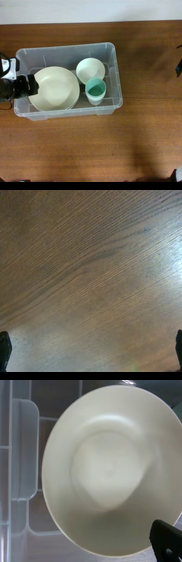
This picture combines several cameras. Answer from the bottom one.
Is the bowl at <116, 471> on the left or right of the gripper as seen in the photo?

Right

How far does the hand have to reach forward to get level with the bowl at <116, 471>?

14.8 cm

